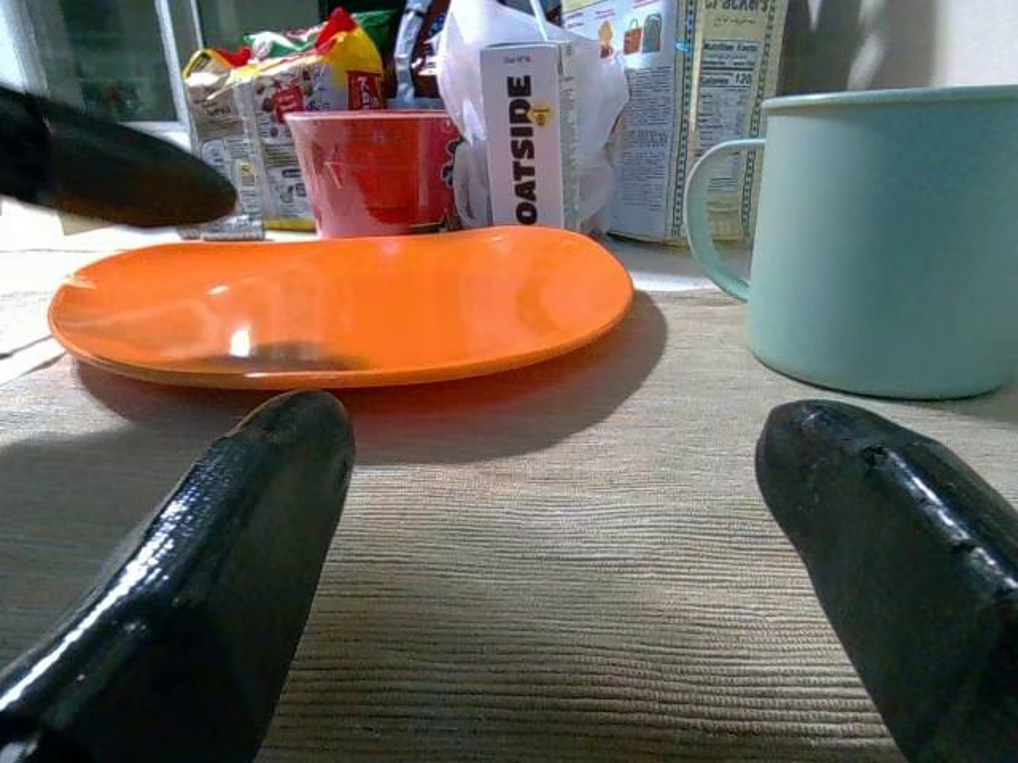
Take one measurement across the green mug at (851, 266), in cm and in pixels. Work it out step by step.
True size: about 8.1 cm
Opposite edges: (851, 92), (851, 393)
Apparent size = 393 - 92 = 301 px
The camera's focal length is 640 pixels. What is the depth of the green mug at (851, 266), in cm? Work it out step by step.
Depth = focal length * true size / apparent size = 640 * 8.1 / 301 = 17.2 cm
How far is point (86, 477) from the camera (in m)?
0.145
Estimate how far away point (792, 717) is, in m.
0.086
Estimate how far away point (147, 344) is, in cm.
21.6
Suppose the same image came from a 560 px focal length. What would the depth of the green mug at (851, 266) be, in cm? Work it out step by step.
Depth = focal length * true size / apparent size = 560 * 8.1 / 301 = 15.1 cm
